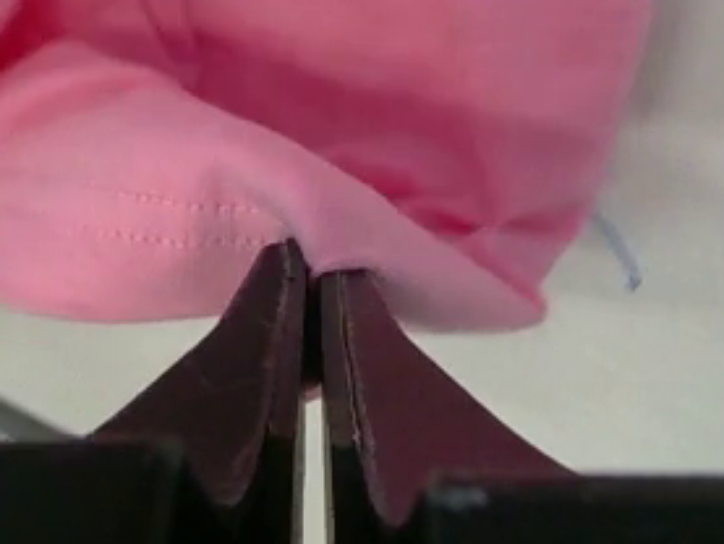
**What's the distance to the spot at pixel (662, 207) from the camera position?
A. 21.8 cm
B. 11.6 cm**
A

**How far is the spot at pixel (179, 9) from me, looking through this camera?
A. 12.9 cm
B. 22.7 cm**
B

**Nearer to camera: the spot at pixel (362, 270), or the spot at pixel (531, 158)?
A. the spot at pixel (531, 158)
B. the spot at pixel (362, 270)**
B

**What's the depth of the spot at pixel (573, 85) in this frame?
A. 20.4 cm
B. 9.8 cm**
A

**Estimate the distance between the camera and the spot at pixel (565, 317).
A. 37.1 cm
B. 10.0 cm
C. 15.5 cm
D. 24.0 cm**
D

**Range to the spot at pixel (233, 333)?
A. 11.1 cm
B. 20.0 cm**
A

